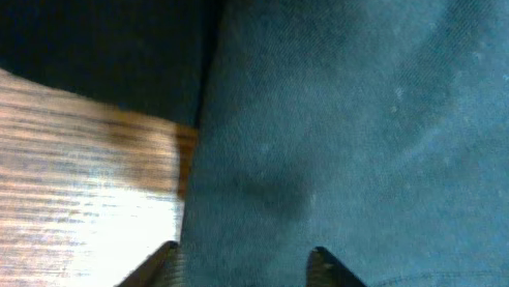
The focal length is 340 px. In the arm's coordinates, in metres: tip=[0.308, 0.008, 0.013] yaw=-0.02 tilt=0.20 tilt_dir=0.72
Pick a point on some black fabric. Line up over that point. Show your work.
Black fabric: at (381, 109)
Going straight down, the gripper lands at: (235, 220)
Error right in the image ≈ 0.048 m
Error up in the image ≈ 0.038 m
Image right, in the arm's axes = (cos(yaw), sin(yaw)) = (cos(-0.02), sin(-0.02)) = (1.000, -0.020)
Image up, in the arm's axes = (-sin(yaw), cos(yaw)) = (0.020, 1.000)
Move = error right × image right + error up × image up = 0.048 × (1.000, -0.020) + 0.038 × (0.020, 1.000) = (0.049, 0.037) m
Target = tip + move = (0.308, 0.008) + (0.049, 0.037) = (0.357, 0.045) m
Length of the move = √(0.049² + 0.037²) = 0.061 m
Lined up before moving (within 0.02 m)? 0.061 ≥ 0.02, so no
